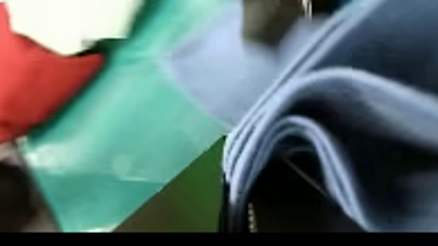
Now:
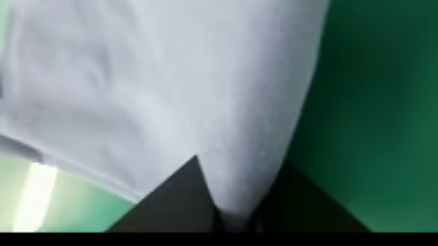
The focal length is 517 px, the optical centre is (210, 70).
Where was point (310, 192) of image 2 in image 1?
on the gripper
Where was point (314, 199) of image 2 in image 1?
on the gripper
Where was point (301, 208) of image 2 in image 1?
on the gripper
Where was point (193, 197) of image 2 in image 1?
on the gripper
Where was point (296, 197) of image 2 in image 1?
on the gripper
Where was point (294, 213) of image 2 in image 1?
on the gripper
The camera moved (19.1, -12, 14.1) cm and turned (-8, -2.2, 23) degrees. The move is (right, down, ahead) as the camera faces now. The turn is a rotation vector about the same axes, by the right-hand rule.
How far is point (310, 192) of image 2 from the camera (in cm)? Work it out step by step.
Match in image 1: it moves with the camera, so can't triangulate
Depth by eye ≈ 12.2 cm
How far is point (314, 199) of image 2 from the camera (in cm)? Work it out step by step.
Match in image 1: it moves with the camera, so can't triangulate
Depth by eye ≈ 11.8 cm
